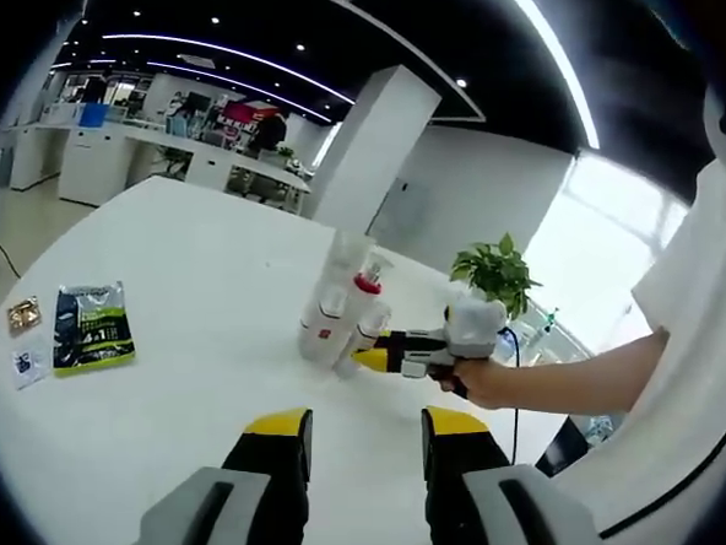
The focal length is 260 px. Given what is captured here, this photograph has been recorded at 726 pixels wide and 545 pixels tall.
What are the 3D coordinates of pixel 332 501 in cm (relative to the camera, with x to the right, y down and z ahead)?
(-2.9, 21.3, 17.1)

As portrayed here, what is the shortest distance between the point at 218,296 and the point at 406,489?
15.03 inches

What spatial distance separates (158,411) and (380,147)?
2.96 metres

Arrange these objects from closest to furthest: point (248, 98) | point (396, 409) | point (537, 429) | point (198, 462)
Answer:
point (198, 462)
point (396, 409)
point (537, 429)
point (248, 98)

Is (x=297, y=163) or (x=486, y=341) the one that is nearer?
(x=486, y=341)

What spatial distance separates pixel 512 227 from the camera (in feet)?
7.76

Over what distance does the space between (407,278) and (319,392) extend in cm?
81.6

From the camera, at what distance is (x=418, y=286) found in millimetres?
1031

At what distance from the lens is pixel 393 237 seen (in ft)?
12.13

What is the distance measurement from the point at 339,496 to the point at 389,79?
319.0 cm

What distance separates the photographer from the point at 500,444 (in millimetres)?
345

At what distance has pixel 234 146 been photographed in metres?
3.85

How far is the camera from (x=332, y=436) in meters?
0.25

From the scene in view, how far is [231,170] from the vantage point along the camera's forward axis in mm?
1935

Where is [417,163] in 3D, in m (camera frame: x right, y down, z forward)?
(0.829, -1.675, 3.678)

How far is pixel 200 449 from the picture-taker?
0.510 feet

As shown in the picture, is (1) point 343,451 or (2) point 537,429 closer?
(1) point 343,451

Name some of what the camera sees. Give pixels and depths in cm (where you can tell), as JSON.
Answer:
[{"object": "green potted plant", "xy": [496, 274], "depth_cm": 92.8}, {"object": "dark green printed sachet", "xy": [92, 329]}]
